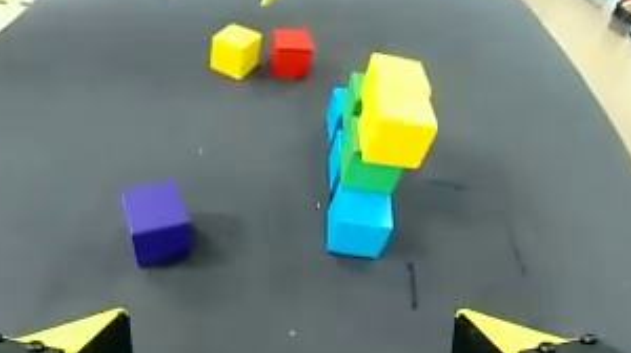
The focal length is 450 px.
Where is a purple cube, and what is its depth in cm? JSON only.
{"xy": [156, 213], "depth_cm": 21.1}
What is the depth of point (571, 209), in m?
0.315
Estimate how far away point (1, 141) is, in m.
0.259
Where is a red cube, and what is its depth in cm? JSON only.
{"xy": [291, 45], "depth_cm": 35.1}
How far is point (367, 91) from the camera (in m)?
0.234
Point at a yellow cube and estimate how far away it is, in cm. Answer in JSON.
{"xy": [400, 125], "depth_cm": 20.5}
